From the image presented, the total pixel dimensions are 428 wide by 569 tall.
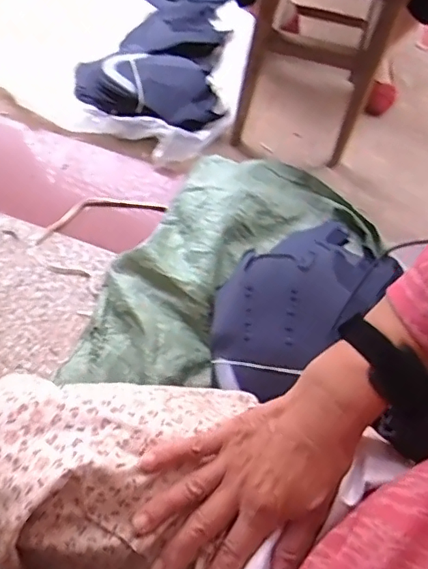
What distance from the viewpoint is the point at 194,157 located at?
1.049 meters

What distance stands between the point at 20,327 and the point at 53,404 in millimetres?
507

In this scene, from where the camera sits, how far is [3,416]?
0.427 meters

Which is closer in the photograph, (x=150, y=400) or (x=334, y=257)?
(x=150, y=400)

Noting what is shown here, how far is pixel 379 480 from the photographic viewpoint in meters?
0.376

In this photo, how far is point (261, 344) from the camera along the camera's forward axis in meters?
0.712

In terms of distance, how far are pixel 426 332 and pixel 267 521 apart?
6.55 inches

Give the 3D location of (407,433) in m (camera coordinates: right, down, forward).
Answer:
(0.142, 0.107, 0.406)

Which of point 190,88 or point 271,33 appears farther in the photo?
point 190,88

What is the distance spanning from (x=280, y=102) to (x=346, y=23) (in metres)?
0.376

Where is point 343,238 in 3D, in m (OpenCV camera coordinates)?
(0.226, -0.083, 0.917)

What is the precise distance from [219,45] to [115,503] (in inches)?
45.87

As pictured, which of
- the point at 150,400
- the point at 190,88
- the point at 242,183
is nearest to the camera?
the point at 150,400

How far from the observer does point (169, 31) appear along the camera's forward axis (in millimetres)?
1283

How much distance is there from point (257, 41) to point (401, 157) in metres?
0.464

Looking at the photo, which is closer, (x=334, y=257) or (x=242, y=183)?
(x=334, y=257)

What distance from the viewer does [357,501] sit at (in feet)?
1.215

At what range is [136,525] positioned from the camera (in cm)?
39.9

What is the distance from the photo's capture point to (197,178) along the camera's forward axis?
0.962 meters

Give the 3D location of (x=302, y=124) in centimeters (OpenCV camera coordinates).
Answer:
(21.1, -38.3, 121.0)

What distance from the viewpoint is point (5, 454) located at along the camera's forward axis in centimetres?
41.1

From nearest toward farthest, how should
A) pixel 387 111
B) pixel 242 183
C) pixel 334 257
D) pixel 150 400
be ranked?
pixel 150 400, pixel 334 257, pixel 242 183, pixel 387 111

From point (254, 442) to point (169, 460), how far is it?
0.217 ft
